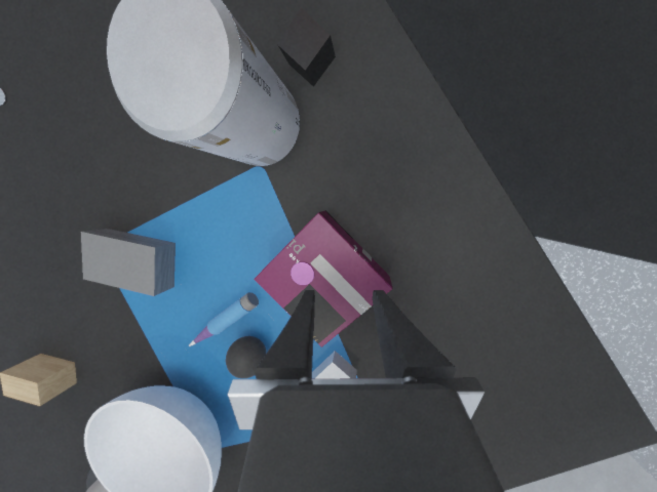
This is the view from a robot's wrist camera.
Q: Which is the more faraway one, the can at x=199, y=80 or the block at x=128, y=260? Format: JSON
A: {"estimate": "block"}
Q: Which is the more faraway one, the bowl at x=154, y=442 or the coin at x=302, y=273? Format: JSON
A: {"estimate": "bowl"}
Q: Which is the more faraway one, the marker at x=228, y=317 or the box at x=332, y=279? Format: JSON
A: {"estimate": "marker"}
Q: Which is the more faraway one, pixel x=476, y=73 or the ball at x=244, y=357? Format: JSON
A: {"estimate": "pixel x=476, y=73"}
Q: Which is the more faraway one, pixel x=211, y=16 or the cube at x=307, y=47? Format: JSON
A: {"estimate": "cube at x=307, y=47"}
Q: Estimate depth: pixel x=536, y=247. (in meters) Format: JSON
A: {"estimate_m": 0.208}
